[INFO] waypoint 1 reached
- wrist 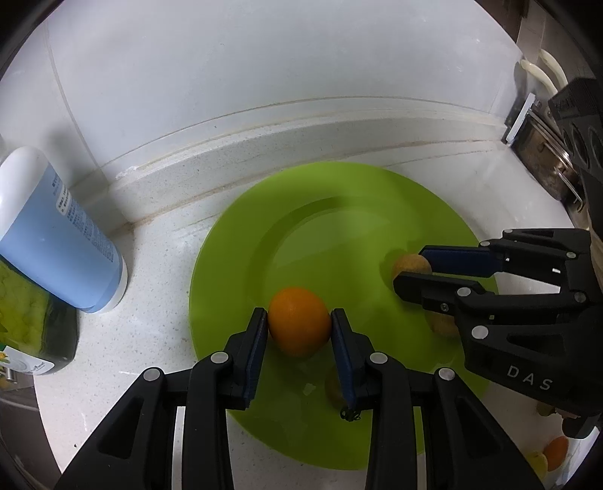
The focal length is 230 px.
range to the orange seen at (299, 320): 10.5cm.
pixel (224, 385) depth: 6.9cm.
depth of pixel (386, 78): 17.3cm.
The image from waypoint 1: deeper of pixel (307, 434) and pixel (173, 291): Pixel (173, 291).
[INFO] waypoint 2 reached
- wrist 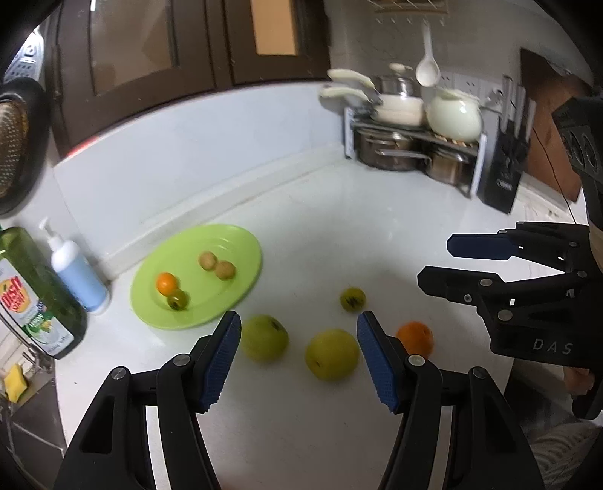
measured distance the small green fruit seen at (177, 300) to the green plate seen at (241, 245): 13.7cm.
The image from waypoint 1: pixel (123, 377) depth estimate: 11.1cm.
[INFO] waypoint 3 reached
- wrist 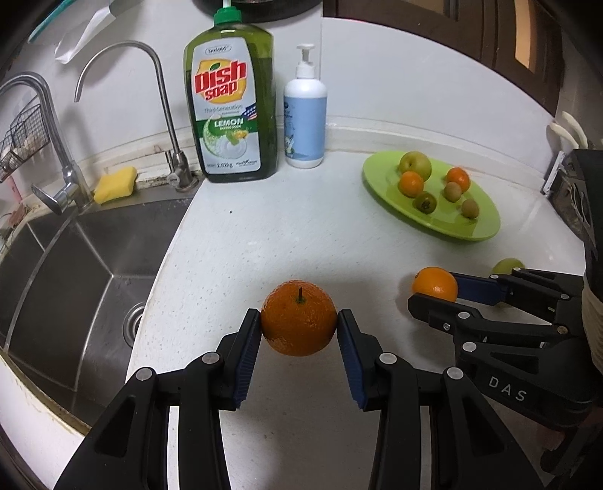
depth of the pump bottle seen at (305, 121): 27.2cm.
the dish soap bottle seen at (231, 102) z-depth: 21.6cm.
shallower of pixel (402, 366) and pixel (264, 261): Pixel (402, 366).
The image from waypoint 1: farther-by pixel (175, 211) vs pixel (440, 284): 8.2cm.
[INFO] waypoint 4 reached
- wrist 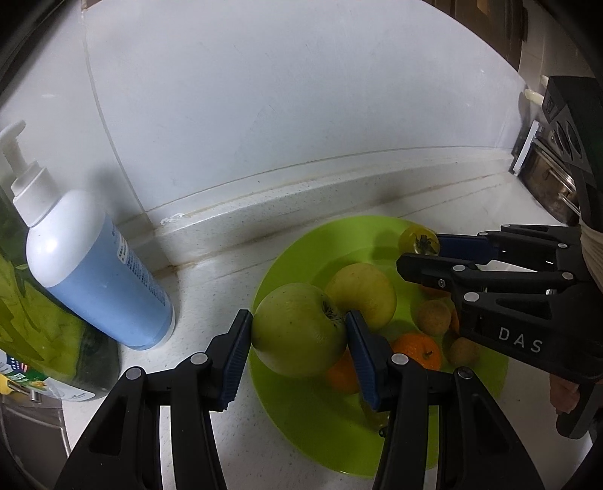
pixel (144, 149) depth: 12.7cm.
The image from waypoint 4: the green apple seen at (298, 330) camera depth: 9.4cm.
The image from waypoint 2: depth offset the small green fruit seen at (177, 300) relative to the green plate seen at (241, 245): -9.3cm.
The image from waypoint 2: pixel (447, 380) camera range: 6.2cm.
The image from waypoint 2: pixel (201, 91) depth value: 37.6cm.
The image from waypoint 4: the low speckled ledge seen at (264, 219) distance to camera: 21.3cm.
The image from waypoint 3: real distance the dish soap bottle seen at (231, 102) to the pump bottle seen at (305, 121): 10.3cm.
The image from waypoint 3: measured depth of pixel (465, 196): 29.0cm.
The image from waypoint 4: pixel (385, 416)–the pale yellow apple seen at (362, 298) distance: 7.5cm.
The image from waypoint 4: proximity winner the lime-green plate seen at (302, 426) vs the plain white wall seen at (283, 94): The lime-green plate.
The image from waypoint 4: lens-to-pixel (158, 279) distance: 19.9cm.
